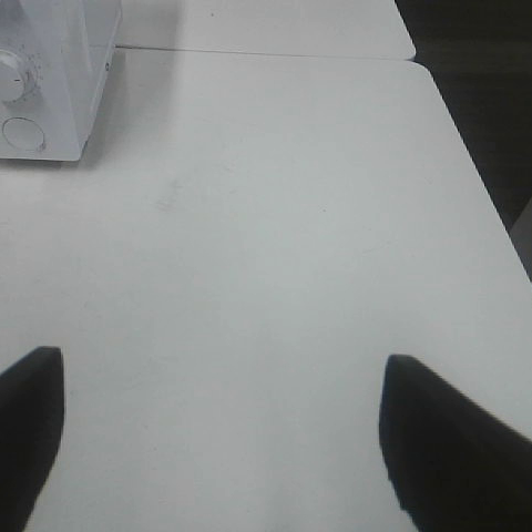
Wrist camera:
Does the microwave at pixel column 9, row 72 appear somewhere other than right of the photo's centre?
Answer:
yes
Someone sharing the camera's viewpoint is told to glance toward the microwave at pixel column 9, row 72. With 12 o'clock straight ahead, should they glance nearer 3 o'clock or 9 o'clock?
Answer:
9 o'clock
